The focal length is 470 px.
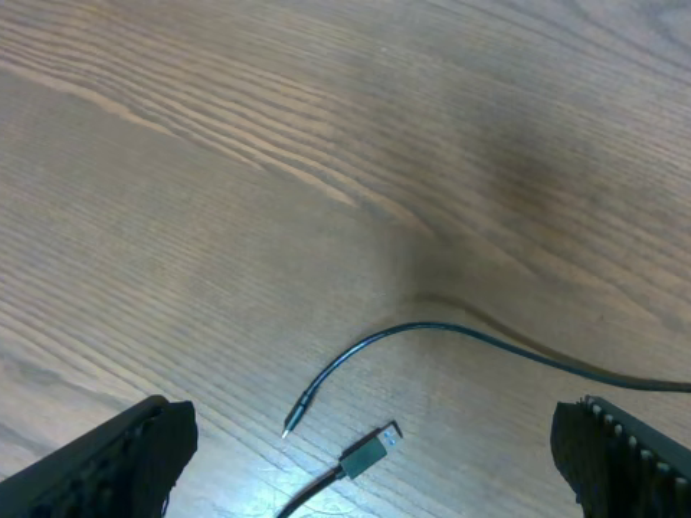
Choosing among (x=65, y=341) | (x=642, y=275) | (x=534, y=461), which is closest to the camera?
(x=534, y=461)

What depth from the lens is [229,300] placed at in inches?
13.13

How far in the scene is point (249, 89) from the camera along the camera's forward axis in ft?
1.251

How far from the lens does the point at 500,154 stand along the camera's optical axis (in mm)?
343

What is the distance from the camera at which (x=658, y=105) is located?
341mm

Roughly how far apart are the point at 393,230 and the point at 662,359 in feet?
0.649

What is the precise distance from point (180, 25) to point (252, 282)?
24.1 cm

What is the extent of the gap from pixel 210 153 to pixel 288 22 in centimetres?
13.4

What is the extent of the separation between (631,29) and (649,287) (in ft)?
0.709

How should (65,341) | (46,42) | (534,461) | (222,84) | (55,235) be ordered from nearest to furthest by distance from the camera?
(534,461) → (65,341) → (55,235) → (222,84) → (46,42)

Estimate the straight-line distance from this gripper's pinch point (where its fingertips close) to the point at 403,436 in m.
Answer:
0.218

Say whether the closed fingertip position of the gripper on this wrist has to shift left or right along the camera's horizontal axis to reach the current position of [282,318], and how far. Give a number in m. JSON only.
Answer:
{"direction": "left", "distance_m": 0.048}

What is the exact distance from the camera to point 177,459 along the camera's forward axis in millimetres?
103

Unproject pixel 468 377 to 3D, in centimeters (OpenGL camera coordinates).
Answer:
(8.1, -7.8, -30.1)

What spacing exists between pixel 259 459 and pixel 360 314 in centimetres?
11.3

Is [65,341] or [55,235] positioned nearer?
[65,341]

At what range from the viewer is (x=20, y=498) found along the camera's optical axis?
2.40 inches

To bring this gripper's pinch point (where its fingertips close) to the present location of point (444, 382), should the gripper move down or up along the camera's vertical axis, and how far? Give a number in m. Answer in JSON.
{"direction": "down", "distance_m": 0.047}

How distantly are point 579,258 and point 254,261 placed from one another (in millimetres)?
229

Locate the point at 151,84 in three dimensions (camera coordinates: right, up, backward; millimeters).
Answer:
(-158, 143, -392)

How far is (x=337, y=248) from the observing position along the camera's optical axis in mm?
335

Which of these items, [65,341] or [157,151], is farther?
[157,151]

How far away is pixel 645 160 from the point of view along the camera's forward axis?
330mm

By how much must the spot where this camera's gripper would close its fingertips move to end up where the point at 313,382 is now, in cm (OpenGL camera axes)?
(-2.6, -4.8, -21.6)

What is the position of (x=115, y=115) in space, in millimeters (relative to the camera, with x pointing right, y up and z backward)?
(-184, 115, -387)

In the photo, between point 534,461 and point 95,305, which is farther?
point 95,305

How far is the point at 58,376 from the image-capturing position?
332 millimetres
